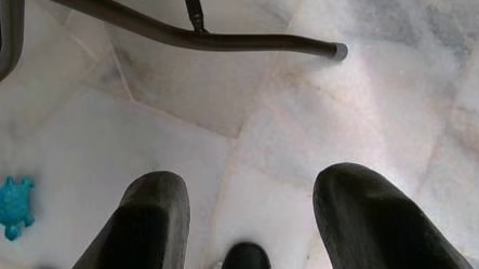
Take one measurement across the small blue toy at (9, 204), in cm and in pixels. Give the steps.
Physical span: about 9.2 cm
Edge pixels: (9, 176), (9, 239)
Apparent span = 239 - 176 = 63 px
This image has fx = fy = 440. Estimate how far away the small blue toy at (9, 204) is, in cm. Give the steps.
Distance = focal length * physical span / apparent span = 440 * 9.2 / 63 = 64.3 cm
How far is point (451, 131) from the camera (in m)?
0.66
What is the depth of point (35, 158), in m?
0.66
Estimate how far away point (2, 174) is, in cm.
66.2
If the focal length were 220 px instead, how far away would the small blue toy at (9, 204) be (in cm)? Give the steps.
Distance = focal length * physical span / apparent span = 220 * 9.2 / 63 = 32.1 cm
